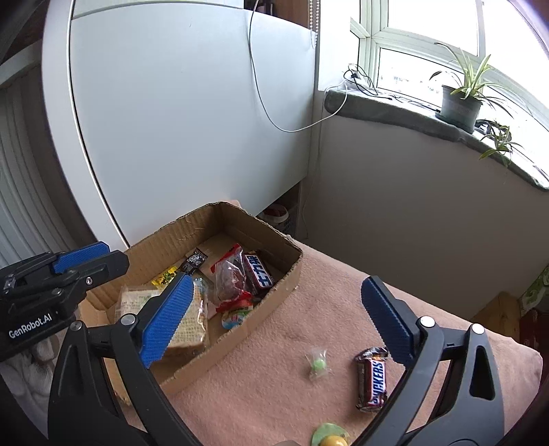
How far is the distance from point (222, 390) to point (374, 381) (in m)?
0.16

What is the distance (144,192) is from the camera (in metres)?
0.28

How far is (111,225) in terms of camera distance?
0.24 metres

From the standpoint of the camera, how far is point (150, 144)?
0.858 feet

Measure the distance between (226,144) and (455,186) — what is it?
623 millimetres

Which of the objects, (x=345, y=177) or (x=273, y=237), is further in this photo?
(x=345, y=177)

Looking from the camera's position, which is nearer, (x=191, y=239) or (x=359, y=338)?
(x=359, y=338)

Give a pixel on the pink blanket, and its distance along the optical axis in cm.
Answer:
(275, 377), 17.5 cm

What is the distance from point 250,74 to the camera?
357mm

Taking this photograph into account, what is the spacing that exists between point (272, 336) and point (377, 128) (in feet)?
1.91

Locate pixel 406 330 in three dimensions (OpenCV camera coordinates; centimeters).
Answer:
(5.0, 4.4, 6.1)

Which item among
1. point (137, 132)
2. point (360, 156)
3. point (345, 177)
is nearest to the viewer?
point (137, 132)

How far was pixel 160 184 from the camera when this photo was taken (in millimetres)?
306

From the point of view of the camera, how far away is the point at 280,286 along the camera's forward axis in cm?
20.4

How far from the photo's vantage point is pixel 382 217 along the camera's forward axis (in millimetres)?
655

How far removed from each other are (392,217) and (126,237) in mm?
721

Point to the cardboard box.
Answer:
(240, 338)

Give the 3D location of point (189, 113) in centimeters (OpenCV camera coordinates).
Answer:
(-14.1, -16.8, 29.5)

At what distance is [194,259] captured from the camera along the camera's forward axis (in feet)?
0.92
